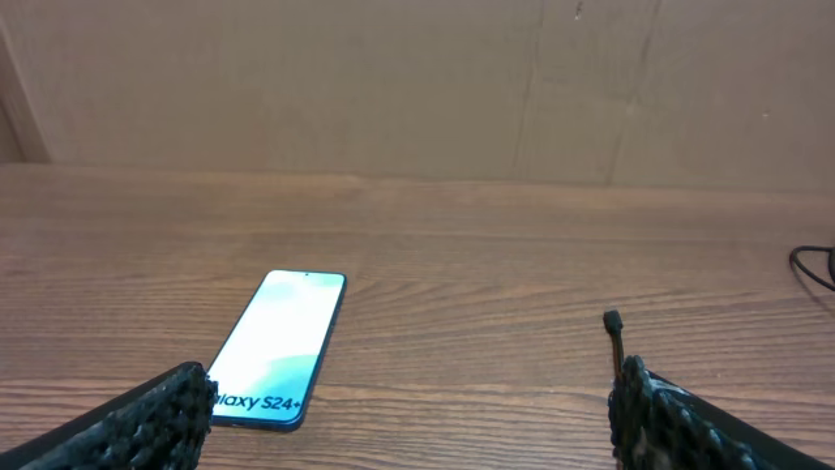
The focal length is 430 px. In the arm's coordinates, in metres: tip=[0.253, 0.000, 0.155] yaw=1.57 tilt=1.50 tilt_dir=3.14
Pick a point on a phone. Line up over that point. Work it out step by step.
Phone: pixel (268, 360)
Spot straight below the gripper: below the picture
Offset right in the picture ≈ -0.097 m
Offset up in the picture ≈ 0.151 m
Picture right, in the arm's axes = (cos(yaw), sin(yaw)) = (cos(1.57), sin(1.57)) = (0.001, 1.000)
Picture up, in the arm's axes = (-sin(yaw), cos(yaw)) = (-1.000, 0.001)
Move = offset right * picture right + offset up * picture up = -0.097 * (0.001, 1.000) + 0.151 * (-1.000, 0.001) = (-0.151, -0.097) m
Goal = tip + move = (0.253, 0.000) + (-0.151, -0.097) = (0.102, -0.097) m
Length of the move = sqrt((-0.151)^2 + (-0.097)^2) = 0.179 m
Lined up to begin with (within 0.02 m)? 0.179 >= 0.02, so no
